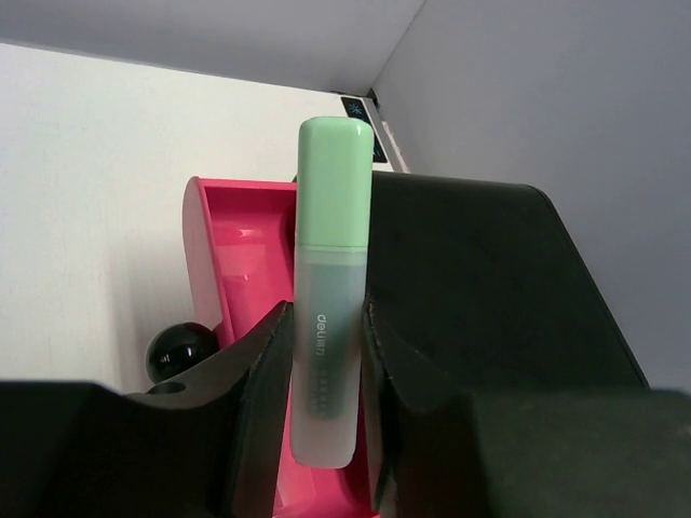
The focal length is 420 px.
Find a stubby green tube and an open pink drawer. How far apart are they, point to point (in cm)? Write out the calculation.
Stubby green tube: pixel (334, 216), depth ~ 13.6 cm
Open pink drawer: pixel (232, 247), depth ~ 23.1 cm
Gap in the image plane ~ 5.8 cm
Depth gap = 23.1 - 13.6 = 9.5 cm
Straight-line distance = sqrt(gap in the image plane**2 + depth gap**2) = sqrt(5.8**2 + 9.5**2) = 11.1 cm
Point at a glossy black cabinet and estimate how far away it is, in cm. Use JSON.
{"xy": [474, 281], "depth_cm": 23.4}
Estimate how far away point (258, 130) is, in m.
0.48
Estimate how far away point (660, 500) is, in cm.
2.9
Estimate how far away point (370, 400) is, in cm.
10.7
